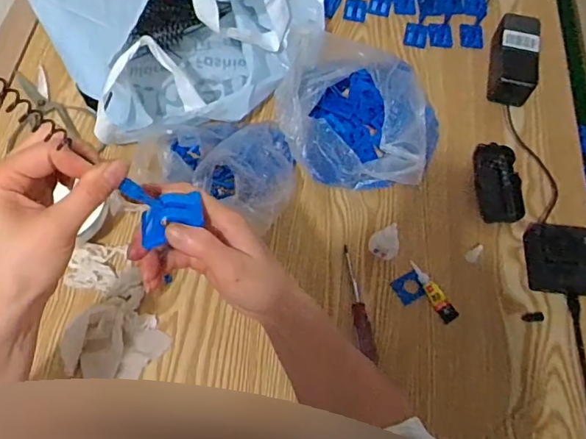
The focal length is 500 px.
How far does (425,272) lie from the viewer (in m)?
0.601

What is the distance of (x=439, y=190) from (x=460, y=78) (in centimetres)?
19.6

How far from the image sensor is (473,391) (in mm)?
567

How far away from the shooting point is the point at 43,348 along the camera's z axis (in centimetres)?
55.9

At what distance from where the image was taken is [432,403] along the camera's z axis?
55.8 cm

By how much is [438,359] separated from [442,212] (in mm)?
184

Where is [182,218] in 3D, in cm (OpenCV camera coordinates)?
(-7.3, -0.1, 33.3)

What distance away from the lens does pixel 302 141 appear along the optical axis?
621 millimetres

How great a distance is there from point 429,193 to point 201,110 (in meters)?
0.311

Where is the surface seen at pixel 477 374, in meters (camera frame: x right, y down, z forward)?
(0.211, 0.177, 0.571)

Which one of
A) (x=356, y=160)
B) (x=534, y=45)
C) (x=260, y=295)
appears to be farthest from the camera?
(x=534, y=45)

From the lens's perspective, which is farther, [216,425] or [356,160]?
[356,160]

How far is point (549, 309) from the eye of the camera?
602mm

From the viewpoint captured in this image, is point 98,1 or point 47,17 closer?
point 98,1

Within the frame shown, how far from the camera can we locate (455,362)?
57.8 centimetres

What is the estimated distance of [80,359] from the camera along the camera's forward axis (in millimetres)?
544

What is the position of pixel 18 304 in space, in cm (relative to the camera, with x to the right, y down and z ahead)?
(-15.8, 4.9, 28.7)

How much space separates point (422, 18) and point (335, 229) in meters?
0.377

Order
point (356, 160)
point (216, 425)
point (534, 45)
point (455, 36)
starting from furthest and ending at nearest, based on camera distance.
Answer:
point (455, 36) > point (534, 45) > point (356, 160) > point (216, 425)

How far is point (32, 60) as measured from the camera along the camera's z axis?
2.365ft

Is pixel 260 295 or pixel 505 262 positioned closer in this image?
pixel 260 295

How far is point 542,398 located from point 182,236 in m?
0.468

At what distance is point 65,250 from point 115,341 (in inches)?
11.13
